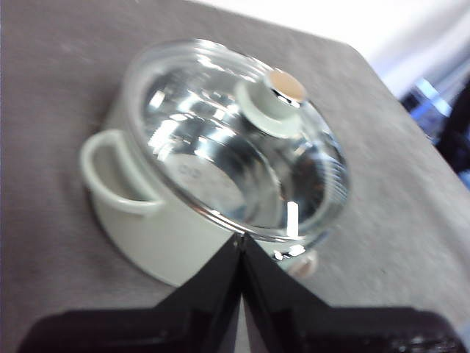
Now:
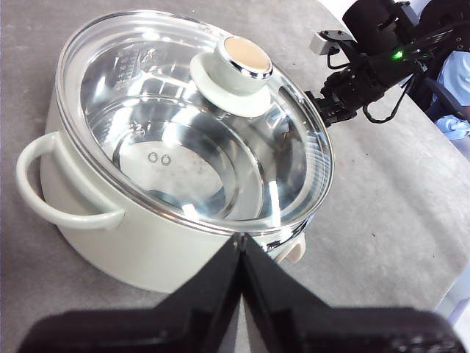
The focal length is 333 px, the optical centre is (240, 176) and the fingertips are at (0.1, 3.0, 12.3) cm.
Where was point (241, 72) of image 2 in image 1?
[279, 98]
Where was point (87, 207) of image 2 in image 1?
[132, 194]
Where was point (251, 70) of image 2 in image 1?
[288, 98]
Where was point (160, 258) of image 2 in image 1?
[185, 250]
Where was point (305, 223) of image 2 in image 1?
[319, 240]
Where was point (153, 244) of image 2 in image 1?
[182, 236]
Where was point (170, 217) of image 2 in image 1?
[202, 212]
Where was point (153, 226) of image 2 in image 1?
[186, 219]
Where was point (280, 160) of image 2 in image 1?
[299, 183]
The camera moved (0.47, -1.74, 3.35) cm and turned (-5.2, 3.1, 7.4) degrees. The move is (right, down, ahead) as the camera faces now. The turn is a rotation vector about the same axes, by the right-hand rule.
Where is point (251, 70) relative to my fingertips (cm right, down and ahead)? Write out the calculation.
In image 1: (288, 98)
Lens distortion: small
Corrected for the turn = (288, 98) rotated by (5.2, -3.1, -7.4) degrees = (258, 61)
Shift in y = 61 - 70 = -9 px, too small to triangulate
Depth ~ 24.4 cm
Right of the camera = (x - centre x) * depth / focal length = (251 - 240) * 24.4 / 333 = 0.8 cm
Down from the camera = (y - centre y) * depth / focal length = (70 - 176) * 24.4 / 333 = -7.8 cm
Offset = (right, down, depth) - fingertips = (0.8, -7.8, 24.4) - (0.1, 3.0, 12.3) = (0.7, -10.8, 12.1) cm
Between the fingers? no
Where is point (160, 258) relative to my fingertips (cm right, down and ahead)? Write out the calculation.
In image 1: (185, 250)
Lens distortion: small
Corrected for the turn = (185, 250) rotated by (5.2, -3.1, -7.4) degrees = (175, 227)
Shift in y = 227 - 258 = -31 px
Pixels from centre = 227 - 176 = 51 px
Depth = (focal length * move down - pixels from centre * move ahead) / shift = (333 * (-1.74) - 51 * 3.35) / (-31) = (-579.42 - 170.85) / (-31) = -750.27 / (-31) = 24.2 cm
Right of the camera = (x - centre x) * depth / focal length = (160 - 240) * 24.2 / 333 = -5.8 cm
Down from the camera = (y - centre y) * depth / focal length = (258 - 176) * 24.2 / 333 = 6.0 cm
Offset = (right, down, depth) - fingertips = (-5.8, 6.0, 24.2) - (0.1, 3.0, 12.3) = (-5.9, 3.0, 11.9) cm
Between the fingers? no
